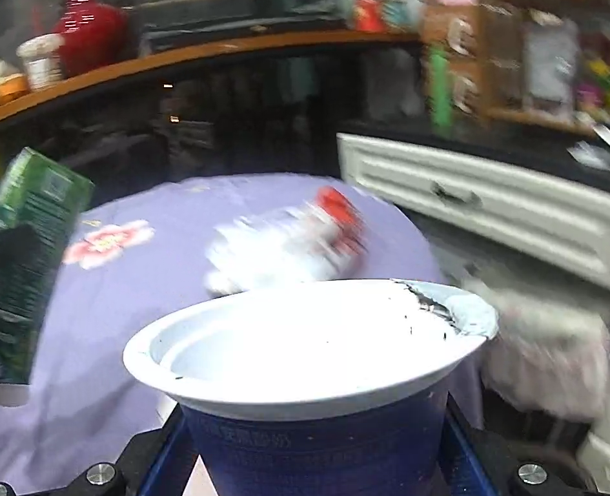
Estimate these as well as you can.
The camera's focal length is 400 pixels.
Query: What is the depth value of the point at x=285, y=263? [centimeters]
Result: 31.7 centimeters
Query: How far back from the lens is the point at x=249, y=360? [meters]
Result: 0.130 meters
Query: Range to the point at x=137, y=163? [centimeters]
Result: 177.4 centimeters
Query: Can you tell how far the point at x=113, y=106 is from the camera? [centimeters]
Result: 189.9 centimeters
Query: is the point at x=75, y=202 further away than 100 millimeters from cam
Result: yes
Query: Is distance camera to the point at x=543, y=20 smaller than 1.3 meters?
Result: yes
